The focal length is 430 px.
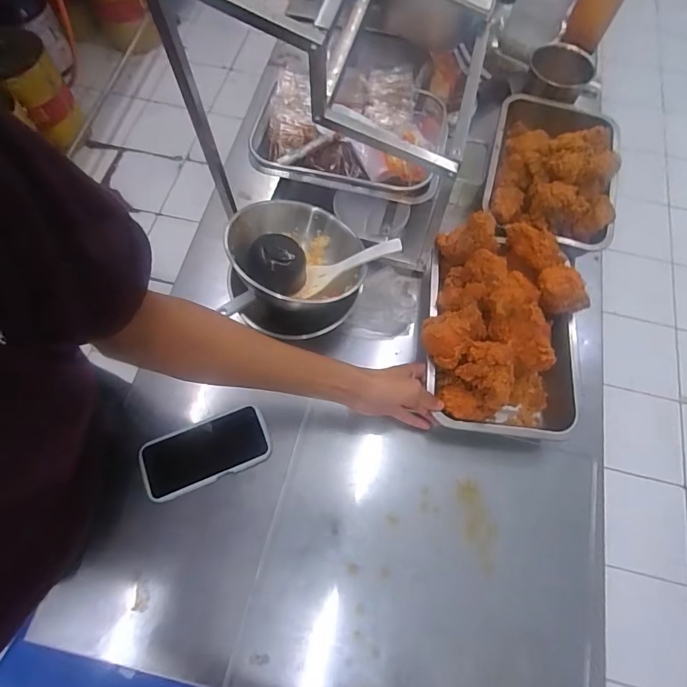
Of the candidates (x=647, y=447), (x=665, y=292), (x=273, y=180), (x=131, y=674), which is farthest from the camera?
(x=665, y=292)

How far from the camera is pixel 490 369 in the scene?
0.539 meters

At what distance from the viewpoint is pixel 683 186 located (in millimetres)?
1846

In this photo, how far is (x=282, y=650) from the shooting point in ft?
1.716

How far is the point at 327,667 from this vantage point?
1.694 ft

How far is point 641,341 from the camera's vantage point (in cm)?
164.3

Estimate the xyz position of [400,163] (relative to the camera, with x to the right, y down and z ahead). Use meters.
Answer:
(0.085, -0.269, 0.643)

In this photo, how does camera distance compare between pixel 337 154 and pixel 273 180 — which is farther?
pixel 273 180

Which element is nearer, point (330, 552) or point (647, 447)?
point (330, 552)

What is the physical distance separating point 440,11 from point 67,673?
0.993m

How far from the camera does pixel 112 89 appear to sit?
6.239 feet

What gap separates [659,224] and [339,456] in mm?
1899

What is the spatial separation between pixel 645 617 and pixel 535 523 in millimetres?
1109

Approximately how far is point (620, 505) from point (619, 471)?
11.2 cm

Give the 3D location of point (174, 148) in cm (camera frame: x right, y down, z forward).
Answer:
(-73.7, -85.0, 187.5)

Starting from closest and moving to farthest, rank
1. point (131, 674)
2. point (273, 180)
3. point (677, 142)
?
point (131, 674)
point (273, 180)
point (677, 142)

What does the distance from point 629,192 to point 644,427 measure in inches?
39.31

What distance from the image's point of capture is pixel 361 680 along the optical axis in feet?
1.678

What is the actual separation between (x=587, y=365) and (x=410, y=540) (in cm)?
38.5

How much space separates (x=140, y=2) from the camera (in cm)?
183.9

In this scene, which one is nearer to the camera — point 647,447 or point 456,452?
point 456,452

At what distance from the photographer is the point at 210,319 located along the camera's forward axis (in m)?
0.441

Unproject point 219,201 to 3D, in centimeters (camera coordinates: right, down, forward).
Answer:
(-20.5, -23.4, 70.9)
